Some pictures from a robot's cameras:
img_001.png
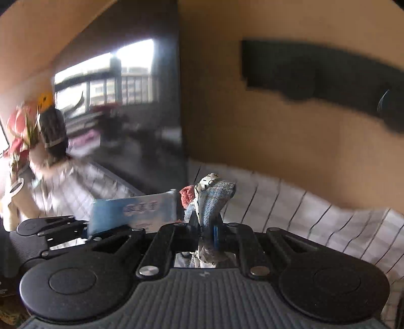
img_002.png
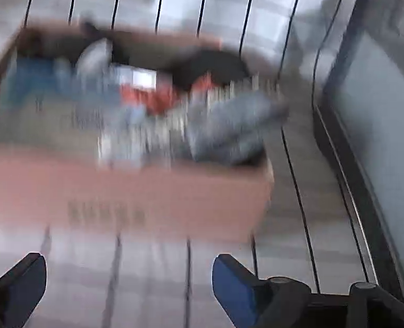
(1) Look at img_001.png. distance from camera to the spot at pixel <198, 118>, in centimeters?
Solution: around 38 centimetres
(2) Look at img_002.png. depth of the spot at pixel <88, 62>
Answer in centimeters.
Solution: around 30 centimetres
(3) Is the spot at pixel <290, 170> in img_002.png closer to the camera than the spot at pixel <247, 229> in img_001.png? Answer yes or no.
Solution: no
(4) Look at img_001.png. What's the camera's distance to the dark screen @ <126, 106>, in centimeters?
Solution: around 29 centimetres
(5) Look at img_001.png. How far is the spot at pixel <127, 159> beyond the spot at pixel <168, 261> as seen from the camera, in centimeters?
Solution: around 31 centimetres
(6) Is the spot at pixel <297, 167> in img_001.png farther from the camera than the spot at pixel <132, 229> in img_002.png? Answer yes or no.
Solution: yes
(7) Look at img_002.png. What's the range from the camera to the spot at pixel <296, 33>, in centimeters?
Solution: around 39 centimetres
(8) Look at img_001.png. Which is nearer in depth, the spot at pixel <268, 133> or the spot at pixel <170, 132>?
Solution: the spot at pixel <170, 132>
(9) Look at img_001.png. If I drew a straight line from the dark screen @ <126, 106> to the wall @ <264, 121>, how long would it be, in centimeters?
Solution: around 24 centimetres
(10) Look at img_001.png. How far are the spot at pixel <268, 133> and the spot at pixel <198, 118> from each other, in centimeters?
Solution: around 15 centimetres
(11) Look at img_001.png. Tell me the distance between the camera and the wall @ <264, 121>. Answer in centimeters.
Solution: around 30 centimetres
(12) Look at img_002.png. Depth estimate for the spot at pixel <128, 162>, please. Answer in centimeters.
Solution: around 21 centimetres
